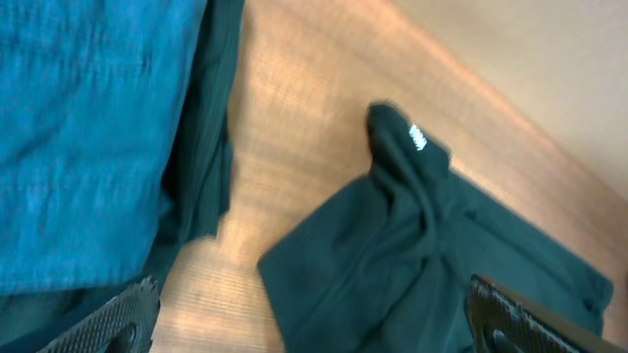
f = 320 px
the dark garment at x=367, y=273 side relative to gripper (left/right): Right
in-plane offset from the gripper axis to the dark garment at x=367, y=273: 46 millimetres right; 122 millimetres down
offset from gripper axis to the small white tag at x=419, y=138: 94 millimetres right; 22 millimetres down
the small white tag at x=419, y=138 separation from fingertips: 223 millimetres
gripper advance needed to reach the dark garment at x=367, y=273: 139 millimetres
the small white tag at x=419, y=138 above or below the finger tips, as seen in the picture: Above
